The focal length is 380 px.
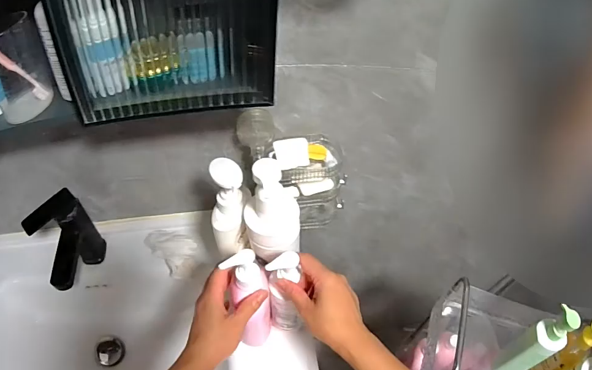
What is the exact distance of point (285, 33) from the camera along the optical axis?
1.572ft

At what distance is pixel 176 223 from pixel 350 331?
42.9cm

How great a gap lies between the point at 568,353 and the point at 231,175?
0.658m

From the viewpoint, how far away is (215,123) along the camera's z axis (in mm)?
578

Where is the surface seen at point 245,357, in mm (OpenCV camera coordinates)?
(-82, 276, 559)

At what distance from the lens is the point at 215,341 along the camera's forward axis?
0.404m

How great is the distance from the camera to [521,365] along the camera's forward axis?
54.8 centimetres

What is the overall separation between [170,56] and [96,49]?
0.273ft

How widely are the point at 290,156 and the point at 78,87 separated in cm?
33.0

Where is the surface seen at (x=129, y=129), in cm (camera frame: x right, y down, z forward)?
(-27.6, -10.1, 58.5)

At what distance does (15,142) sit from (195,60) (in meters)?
0.478

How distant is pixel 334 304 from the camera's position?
1.378ft

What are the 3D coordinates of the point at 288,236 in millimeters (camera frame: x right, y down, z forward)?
(-11, 70, 512)

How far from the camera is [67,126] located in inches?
22.25

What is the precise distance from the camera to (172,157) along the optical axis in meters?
0.616

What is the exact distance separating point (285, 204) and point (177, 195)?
27.3 cm

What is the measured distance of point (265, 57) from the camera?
0.392 meters

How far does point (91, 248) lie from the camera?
61.4 centimetres
